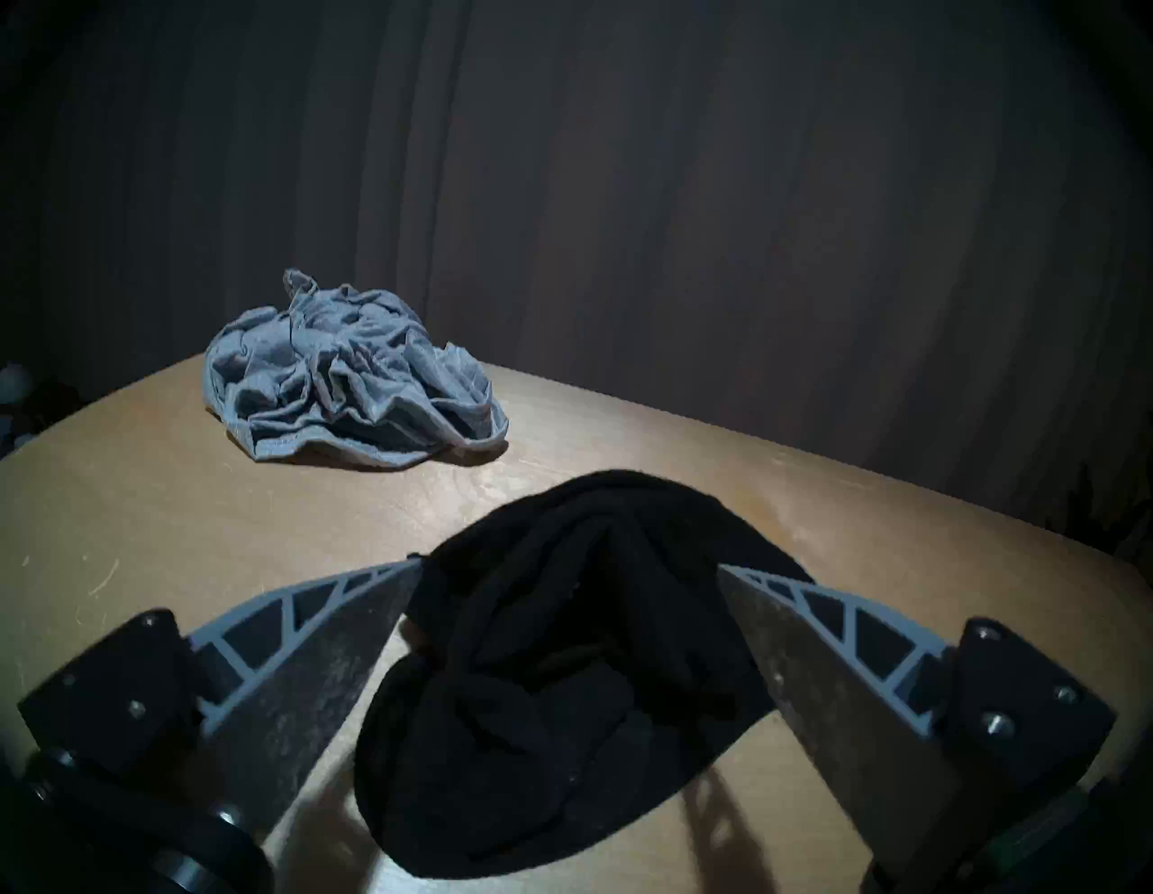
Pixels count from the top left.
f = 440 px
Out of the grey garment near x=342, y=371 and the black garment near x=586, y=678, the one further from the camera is the grey garment.
